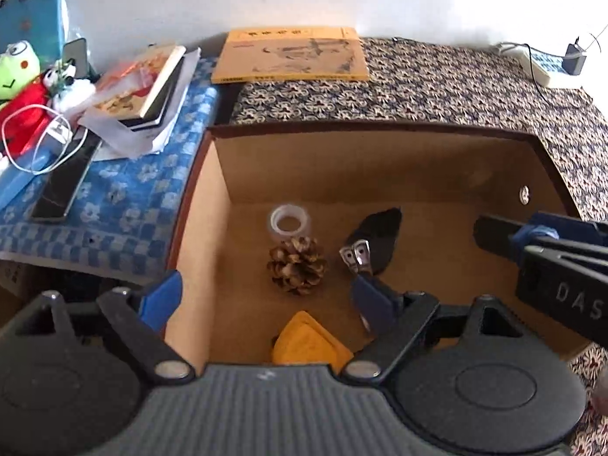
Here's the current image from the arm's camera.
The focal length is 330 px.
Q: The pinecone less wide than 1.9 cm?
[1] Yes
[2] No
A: 2
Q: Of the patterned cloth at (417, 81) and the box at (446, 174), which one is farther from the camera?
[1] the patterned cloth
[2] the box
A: 1
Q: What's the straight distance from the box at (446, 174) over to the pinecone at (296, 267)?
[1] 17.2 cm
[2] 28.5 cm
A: 1
